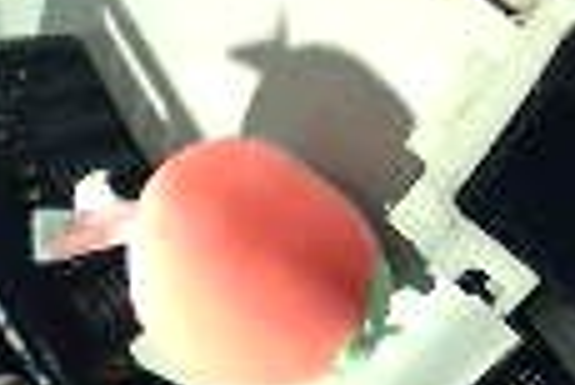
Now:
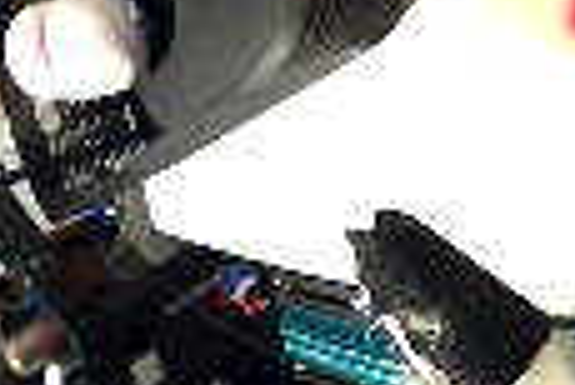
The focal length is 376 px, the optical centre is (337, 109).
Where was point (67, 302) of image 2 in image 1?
out of view
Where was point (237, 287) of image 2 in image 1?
hidden
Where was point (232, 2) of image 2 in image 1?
hidden
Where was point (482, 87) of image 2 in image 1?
hidden
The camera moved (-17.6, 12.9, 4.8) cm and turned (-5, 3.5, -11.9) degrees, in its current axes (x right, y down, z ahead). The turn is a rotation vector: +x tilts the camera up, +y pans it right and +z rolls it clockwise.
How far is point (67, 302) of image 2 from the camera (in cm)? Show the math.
In image 1: out of view, so can't triangulate
Depth by eye ≈ 63.7 cm
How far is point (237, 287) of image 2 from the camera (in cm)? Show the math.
In image 1: hidden, so can't triangulate
Depth by eye ≈ 106.7 cm
